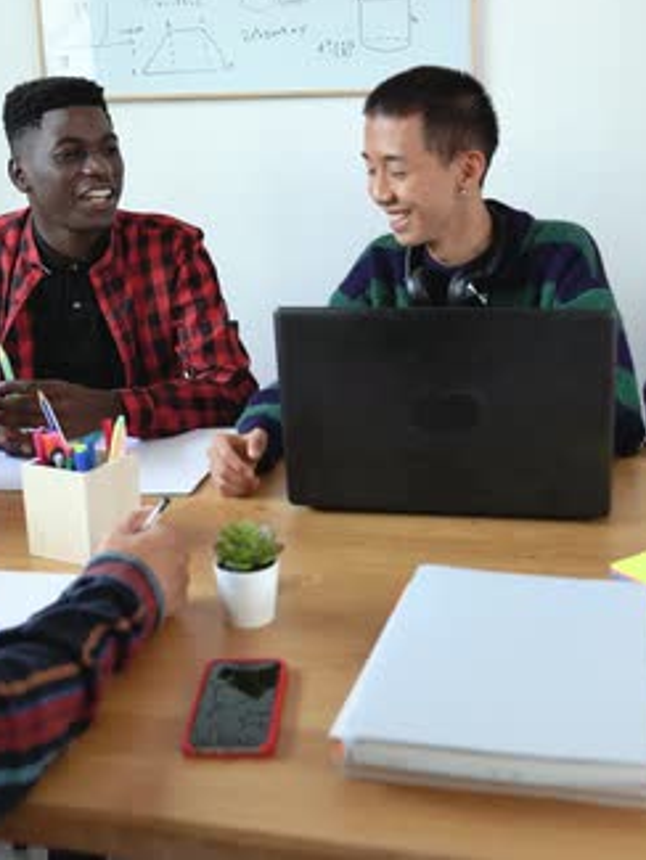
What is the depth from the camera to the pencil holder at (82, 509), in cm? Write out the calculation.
Opposite edges: (23, 505), (143, 505)
Actual span across the line of sight ≈ 11.8 cm
Span in pixels = 143 − 23 = 120 px
Focal length ≈ 1110 px
Depth = focal length × actual span ÷ span in pixels = 1110 × 11.8 ÷ 120 = 109.2 cm
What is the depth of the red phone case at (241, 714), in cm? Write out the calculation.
Opposite edges: (190, 708), (283, 708)
Actual span across the line of sight ≈ 6.3 cm
Span in pixels = 283 − 190 = 93 px
Depth = focal length × actual span ÷ span in pixels = 1110 × 6.3 ÷ 93 = 75.2 cm
